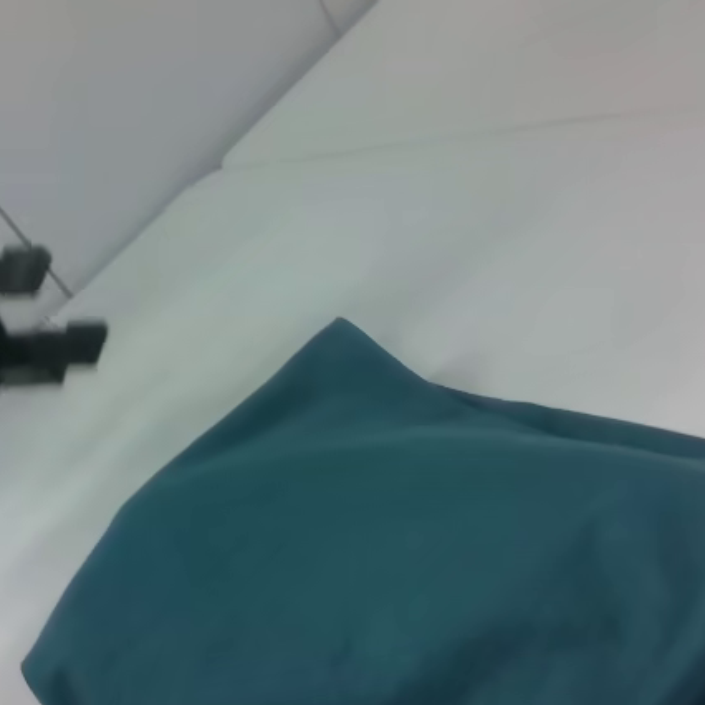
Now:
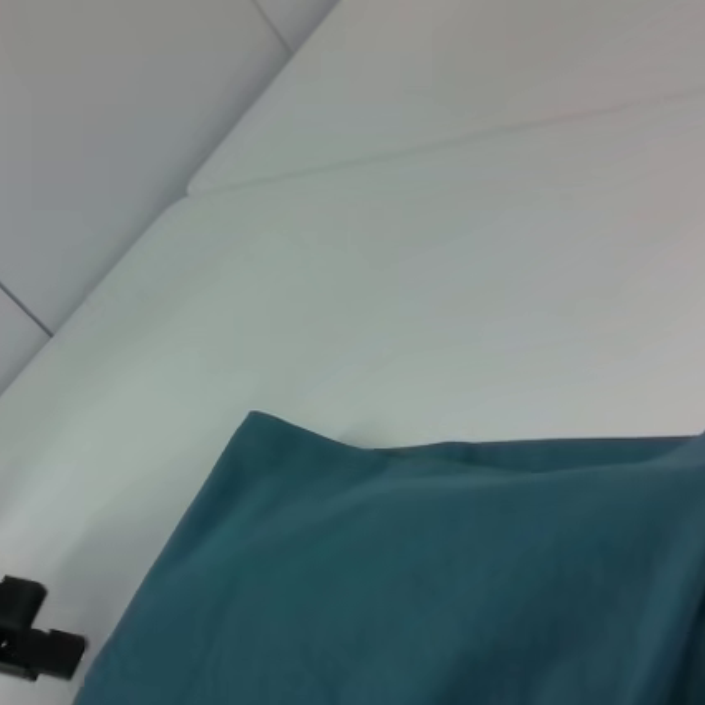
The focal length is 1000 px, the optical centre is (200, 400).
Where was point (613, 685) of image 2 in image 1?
[639, 683]
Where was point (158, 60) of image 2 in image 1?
[204, 29]
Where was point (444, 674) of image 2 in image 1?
[459, 658]
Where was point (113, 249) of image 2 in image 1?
[140, 216]
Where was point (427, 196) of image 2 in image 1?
[472, 184]
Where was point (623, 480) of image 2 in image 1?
[663, 478]
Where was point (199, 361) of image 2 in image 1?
[221, 332]
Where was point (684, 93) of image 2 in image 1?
out of view
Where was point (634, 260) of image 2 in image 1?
[687, 261]
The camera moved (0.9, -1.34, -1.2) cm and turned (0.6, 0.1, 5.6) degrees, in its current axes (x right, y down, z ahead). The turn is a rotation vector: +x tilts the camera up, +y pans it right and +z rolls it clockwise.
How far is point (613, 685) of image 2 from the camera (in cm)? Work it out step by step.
Match in image 1: (639, 683)
Lens distortion: small
Corrected for the turn = (639, 683) rotated by (-0.6, -0.1, -5.6) degrees = (664, 650)
Shift in x = 664 - 613 = 51 px
Pixels from centre = 664 - 200 = 464 px
Depth = (focal length · move right - pixels from centre · move ahead) / shift = (1000 · 0.9 - 464 · (-1.2)) / 51 = (900 - (-556.8)) / 51 = 1456.8 / 51 = 28.6 cm
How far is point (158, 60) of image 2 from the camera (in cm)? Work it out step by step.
Match in image 1: (204, 29)
Lens distortion: small
Corrected for the turn = (204, 29) rotated by (-0.6, -0.1, -5.6) degrees = (167, 42)
Shift in y = 42 - 60 = -18 px
Pixels from centre = 42 - 400 = -358 px
Depth = (focal length · move down - pixels from centre · move ahead) / shift = (1000 · (-1.34) - (-358) · (-1.2)) / (-18) = (-1340 - 429.6) / (-18) = -1769.6 / (-18) = 98.3 cm
